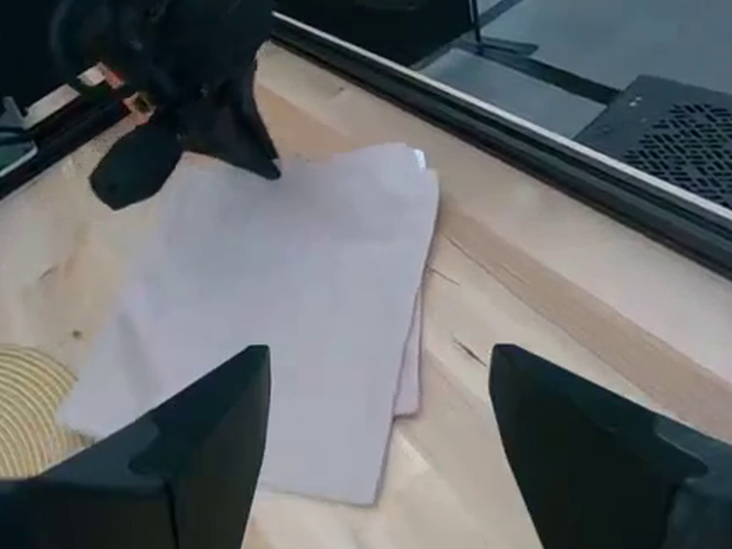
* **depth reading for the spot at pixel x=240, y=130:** 374 millimeters.
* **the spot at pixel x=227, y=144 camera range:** 370 millimeters.
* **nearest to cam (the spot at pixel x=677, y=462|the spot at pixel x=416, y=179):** The spot at pixel x=677, y=462.
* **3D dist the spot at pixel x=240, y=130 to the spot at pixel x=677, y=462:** 355 millimeters.
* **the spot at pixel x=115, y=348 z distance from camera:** 384 millimeters.
